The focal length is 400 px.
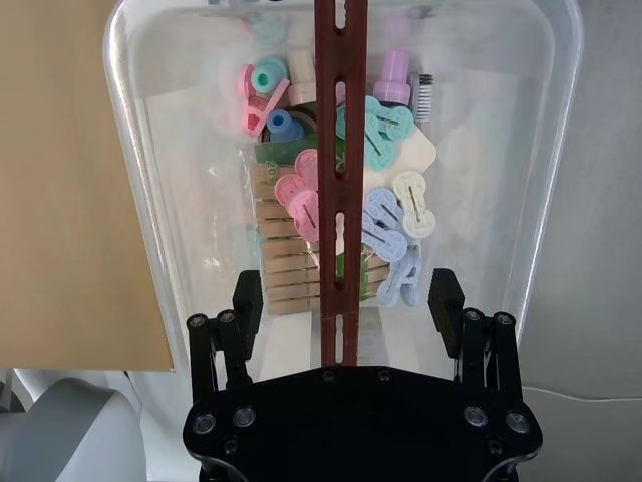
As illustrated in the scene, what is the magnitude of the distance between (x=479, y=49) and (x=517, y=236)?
15.7 cm

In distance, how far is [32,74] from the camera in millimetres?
338

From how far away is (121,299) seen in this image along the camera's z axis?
0.436 m

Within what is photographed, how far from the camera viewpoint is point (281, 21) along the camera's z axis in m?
0.263

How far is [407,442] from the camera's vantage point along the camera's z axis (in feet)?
0.336

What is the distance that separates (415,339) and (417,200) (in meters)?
0.132

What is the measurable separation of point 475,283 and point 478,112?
14.9 cm

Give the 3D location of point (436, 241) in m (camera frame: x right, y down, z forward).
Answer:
(0.101, 0.000, 0.339)

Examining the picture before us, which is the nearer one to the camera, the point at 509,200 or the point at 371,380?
the point at 371,380

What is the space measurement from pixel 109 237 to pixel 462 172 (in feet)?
1.142

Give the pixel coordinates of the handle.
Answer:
[340, 151]

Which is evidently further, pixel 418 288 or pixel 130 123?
pixel 418 288

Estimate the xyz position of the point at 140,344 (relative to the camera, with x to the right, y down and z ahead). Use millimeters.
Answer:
(-210, 122, 461)

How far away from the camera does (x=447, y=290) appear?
0.543 ft

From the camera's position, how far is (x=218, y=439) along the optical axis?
0.340 ft

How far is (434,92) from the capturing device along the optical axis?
30.0 centimetres

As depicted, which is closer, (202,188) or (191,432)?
(191,432)

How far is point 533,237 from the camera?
34.4 centimetres
